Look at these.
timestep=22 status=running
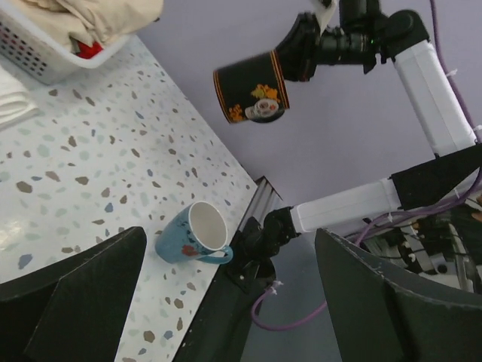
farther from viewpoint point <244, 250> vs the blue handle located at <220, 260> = point <244, 250>
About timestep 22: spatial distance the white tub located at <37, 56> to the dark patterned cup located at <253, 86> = 31.6 centimeters
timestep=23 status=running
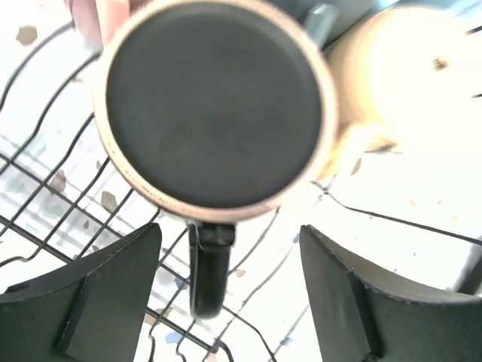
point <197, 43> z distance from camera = 12.5 centimeters
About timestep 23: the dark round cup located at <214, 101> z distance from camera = 12.5 centimeters
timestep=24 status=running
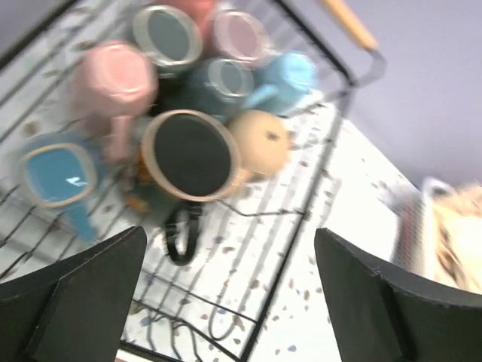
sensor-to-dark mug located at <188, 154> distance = 29.5 centimeters
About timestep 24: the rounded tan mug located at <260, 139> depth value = 37.3 centimeters
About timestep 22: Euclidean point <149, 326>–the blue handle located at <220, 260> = 14.8 centimeters
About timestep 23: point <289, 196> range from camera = 12.2 centimeters
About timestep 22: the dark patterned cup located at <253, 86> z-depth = 47.6 centimeters
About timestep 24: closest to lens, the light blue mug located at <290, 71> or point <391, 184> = the light blue mug located at <290, 71>
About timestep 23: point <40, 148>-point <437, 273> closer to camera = point <40, 148>
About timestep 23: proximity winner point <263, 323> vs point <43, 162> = point <43, 162>
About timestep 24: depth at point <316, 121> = 59.4 centimeters
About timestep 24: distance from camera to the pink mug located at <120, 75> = 27.1 centimeters
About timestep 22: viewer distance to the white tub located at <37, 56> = 41.6 centimeters
